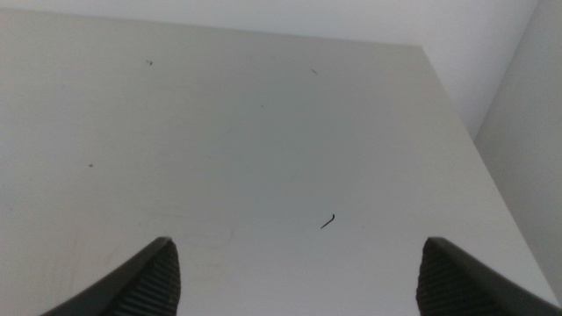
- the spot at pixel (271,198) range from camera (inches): 13.4
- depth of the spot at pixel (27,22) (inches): 21.6
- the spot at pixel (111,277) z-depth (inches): 3.5
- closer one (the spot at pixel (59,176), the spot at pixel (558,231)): spot at pixel (59,176)
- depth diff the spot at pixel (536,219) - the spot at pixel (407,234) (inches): 8.6
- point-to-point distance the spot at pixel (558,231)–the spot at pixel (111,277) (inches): 22.2
